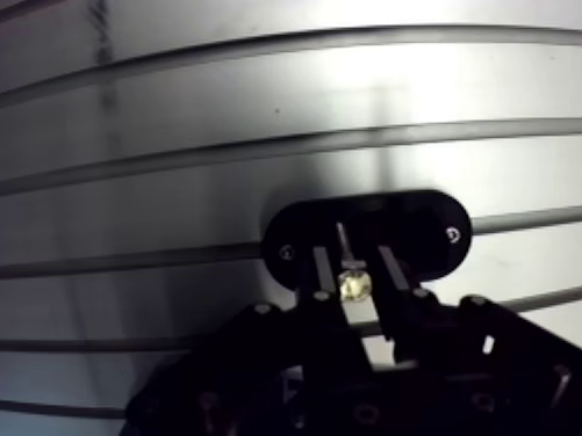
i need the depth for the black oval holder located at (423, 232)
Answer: 208 mm
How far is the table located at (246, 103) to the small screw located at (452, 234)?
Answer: 118 mm
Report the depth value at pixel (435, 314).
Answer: 125 mm
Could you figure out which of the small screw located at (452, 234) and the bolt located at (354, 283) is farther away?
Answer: The small screw
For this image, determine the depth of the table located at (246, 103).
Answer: 207 mm
